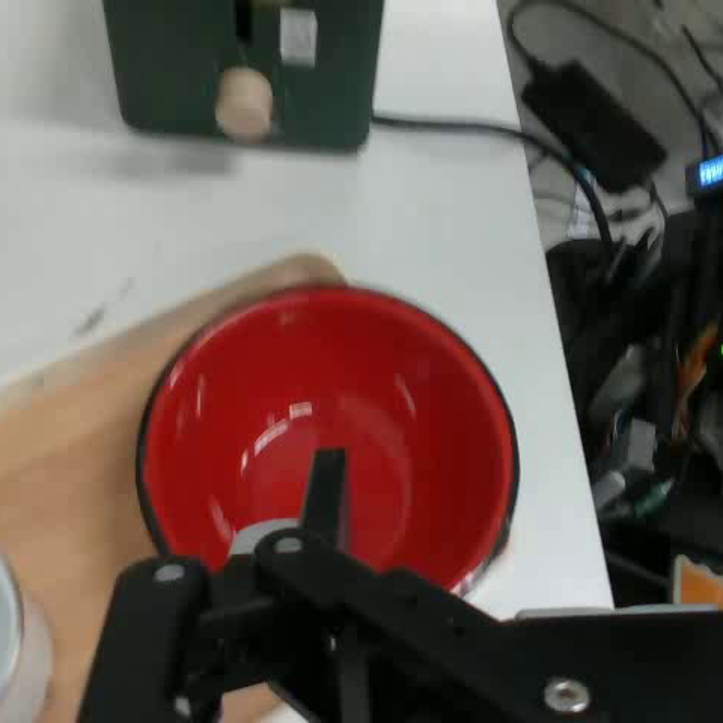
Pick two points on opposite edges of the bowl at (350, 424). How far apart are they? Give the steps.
True size ≈ 15.8 cm
Edge pixels: (147, 414), (515, 447)
Apparent size = √((515 − 147)² + (447 − 414)²) = 369 px
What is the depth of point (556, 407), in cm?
46.4
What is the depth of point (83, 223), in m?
0.467
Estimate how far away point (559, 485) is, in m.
0.444
